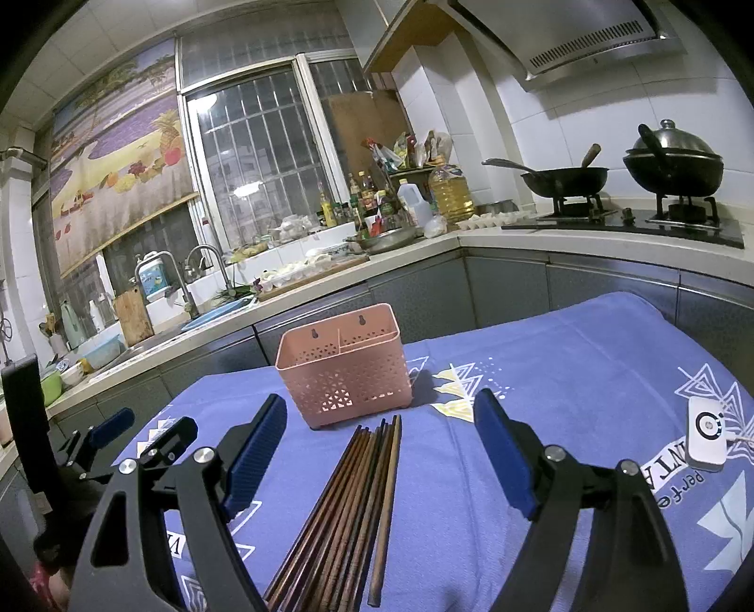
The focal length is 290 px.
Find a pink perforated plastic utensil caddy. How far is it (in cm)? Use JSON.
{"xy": [342, 365], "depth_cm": 34.9}
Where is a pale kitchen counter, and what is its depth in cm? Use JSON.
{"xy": [415, 251], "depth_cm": 93.2}
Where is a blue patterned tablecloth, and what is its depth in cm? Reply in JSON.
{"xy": [589, 358], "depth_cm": 33.2}
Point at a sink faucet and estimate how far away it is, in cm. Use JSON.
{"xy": [226, 279], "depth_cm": 110.8}
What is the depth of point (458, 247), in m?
0.987
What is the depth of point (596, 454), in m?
0.203
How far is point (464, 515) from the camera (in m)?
0.207
